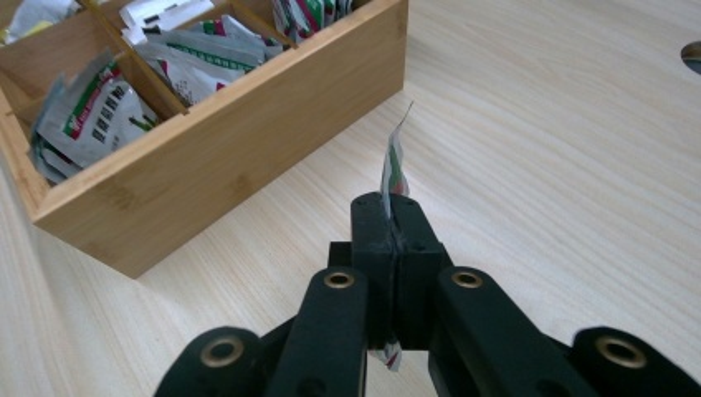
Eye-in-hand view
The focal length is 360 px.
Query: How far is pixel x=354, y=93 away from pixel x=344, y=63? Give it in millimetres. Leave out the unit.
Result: 28
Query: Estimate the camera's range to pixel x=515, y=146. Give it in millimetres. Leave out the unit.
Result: 245
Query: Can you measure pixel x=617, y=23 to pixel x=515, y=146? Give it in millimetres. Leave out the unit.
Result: 175
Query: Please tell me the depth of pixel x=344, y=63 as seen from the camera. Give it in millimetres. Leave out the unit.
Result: 220
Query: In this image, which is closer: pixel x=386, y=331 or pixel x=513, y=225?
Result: pixel x=386, y=331
